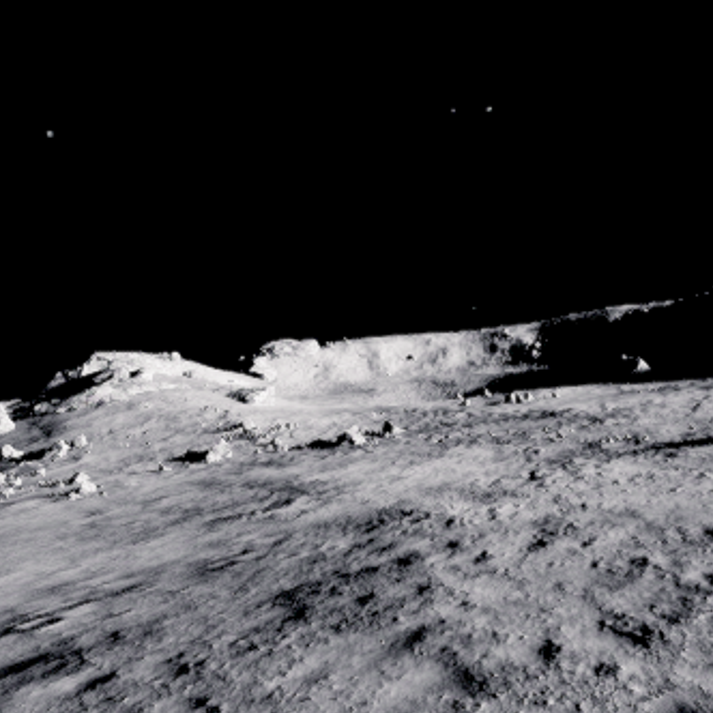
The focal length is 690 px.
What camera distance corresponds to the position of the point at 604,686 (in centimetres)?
725

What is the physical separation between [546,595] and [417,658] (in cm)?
274

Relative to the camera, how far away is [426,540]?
1612 centimetres

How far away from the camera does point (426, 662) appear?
8662mm

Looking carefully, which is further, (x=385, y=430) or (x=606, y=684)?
(x=385, y=430)

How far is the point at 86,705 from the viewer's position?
8.99 meters

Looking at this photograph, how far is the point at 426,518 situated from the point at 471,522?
1.81 m

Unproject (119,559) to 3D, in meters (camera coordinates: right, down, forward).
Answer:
(-6.05, 5.19, 19.06)

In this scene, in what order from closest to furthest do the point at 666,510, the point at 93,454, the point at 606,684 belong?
1. the point at 606,684
2. the point at 666,510
3. the point at 93,454

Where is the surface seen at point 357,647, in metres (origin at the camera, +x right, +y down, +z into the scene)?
(0.07, 3.80, 9.58)

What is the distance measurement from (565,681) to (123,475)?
4734 cm

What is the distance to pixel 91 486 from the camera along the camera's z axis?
1669 inches

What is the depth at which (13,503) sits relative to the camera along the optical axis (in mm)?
41249

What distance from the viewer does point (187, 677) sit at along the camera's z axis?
943 centimetres

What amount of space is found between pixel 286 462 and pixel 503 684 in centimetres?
3903

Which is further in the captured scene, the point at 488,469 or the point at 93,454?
the point at 93,454

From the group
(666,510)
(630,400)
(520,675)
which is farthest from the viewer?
(630,400)

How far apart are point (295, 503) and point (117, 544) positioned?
6425 millimetres

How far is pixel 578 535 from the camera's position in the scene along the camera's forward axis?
1434 centimetres

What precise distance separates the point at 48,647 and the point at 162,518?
14.9 metres

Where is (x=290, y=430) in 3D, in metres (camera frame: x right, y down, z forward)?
(-6.06, 7.04, 68.85)

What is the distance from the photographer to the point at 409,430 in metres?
59.4
